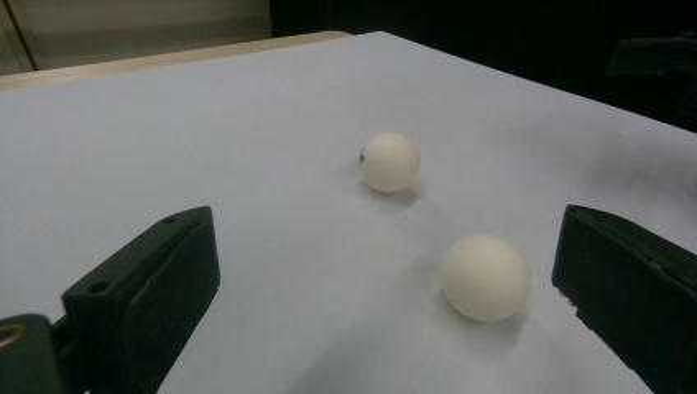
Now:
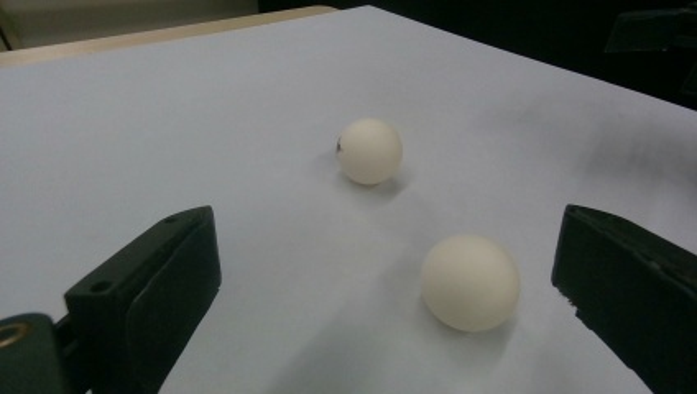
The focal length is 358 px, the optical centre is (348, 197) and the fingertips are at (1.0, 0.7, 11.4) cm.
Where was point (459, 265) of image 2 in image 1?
[477, 260]
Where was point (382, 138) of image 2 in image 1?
[402, 151]
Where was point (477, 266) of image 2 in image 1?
[492, 261]
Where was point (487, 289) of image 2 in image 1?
[501, 283]
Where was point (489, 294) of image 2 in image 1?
[502, 287]
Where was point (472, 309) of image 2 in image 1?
[488, 299]
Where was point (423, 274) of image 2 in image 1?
[442, 270]
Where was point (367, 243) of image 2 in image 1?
[387, 244]
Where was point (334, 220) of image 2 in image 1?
[356, 224]
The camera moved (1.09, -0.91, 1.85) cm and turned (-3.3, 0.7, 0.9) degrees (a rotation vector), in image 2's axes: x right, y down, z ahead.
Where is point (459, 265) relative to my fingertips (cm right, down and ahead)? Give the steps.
In image 1: (477, 260)
Lens distortion: small
Corrected for the turn = (477, 260) rotated by (3.3, -0.7, -0.9) degrees = (472, 237)
Parallax in y = 237 - 265 = -28 px
Pixels from centre = 237 - 197 = 40 px
Depth = (focal length · move down - pixels from centre · move ahead) / parallax = (358 · (-0.91) - 40 · 1.85) / (-28) = (-325.78 - 74) / (-28) = -399.78 / (-28) = 14.3 cm
Right of the camera = (x - centre x) · depth / focal length = (459 - 348) · 14.3 / 358 = 4.4 cm
Down from the camera = (y - centre y) · depth / focal length = (265 - 197) · 14.3 / 358 = 2.7 cm
From the fingertips = (right, down, depth) - fingertips = (4.4, 2.7, 14.3) - (1.0, 0.7, 11.4) = (3.4, 2.0, 2.9) cm
Between the fingers? no
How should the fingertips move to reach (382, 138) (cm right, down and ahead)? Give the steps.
In image 1: (402, 151)
Lens distortion: small
Corrected for the turn = (402, 151) rotated by (3.3, -0.7, -0.9) degrees = (397, 129)
Parallax in x = 397 - 382 = 15 px
Pixels from centre = 397 - 348 = 49 px
Depth = (focal length · move right - pixels from centre · move ahead) / parallax = (358 · 1.09 - 49 · 1.85) / 15 = (390.22 - 90.65) / 15 = 299.57 / 15 = 20.0 cm
Right of the camera = (x - centre x) · depth / focal length = (382 - 348) · 20.0 / 358 = 1.9 cm
Down from the camera = (y - centre y) · depth / focal length = (138 - 197) · 20.0 / 358 = -3.3 cm
From the fingertips = (right, down, depth) - fingertips = (1.9, -3.3, 20.0) - (1.0, 0.7, 11.4) = (0.9, -4.0, 8.6) cm
Between the fingers? no
